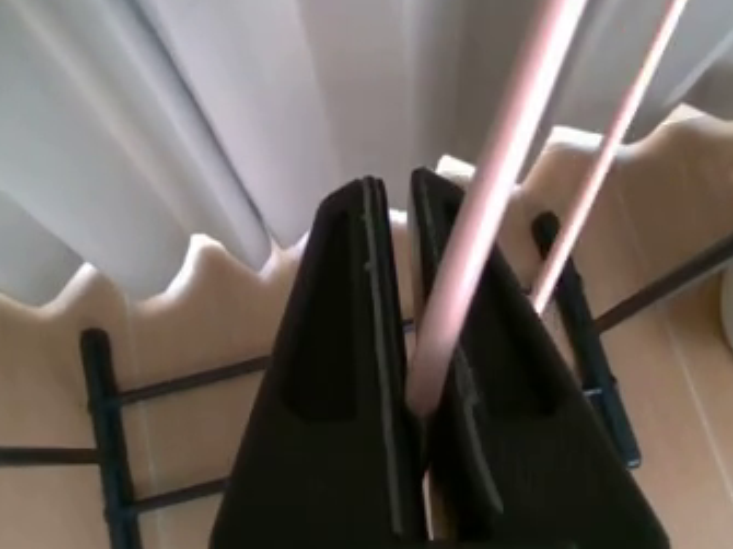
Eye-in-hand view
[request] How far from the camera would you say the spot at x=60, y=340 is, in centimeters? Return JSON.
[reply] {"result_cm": 117.5}
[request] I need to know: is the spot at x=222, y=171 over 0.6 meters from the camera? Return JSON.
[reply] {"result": true}
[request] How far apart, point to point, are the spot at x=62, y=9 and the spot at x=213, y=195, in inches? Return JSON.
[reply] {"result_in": 13.7}
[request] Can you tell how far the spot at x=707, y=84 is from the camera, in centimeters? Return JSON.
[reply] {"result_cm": 109.1}
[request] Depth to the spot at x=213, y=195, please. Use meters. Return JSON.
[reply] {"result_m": 0.836}
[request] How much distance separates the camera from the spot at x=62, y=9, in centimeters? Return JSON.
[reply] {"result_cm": 50.7}
